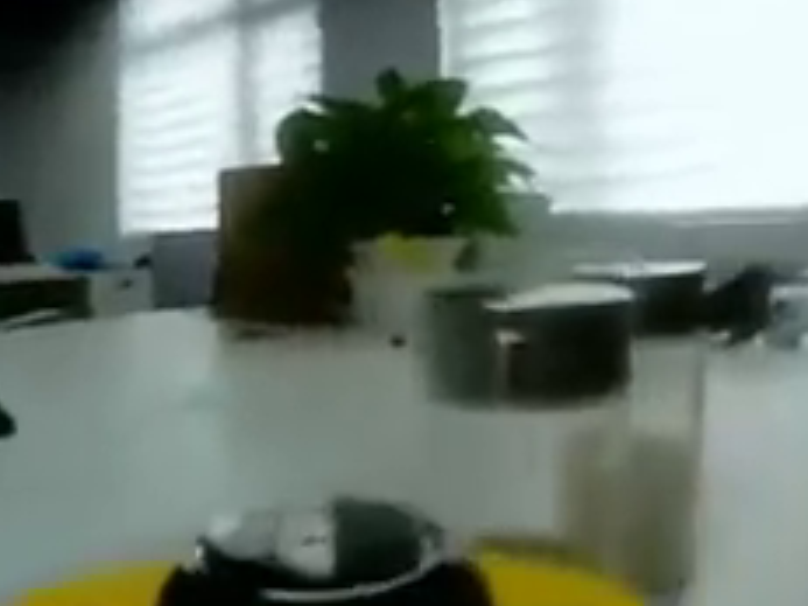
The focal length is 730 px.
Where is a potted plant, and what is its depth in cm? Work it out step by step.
Location: (397, 180)
Opposite edges: (312, 255), (468, 109)
Apparent span = sqrt((468 - 312)^2 + (255 - 109)^2) = 214 px
True span ≈ 31.7 cm
Distance from the camera = focal length * true span / apparent span = 730 * 31.7 / 214 = 108.1 cm
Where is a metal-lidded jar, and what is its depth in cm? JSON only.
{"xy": [327, 600], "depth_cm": 9.2}
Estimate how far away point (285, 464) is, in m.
0.439
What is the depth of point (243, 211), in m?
1.186
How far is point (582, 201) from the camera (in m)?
2.507
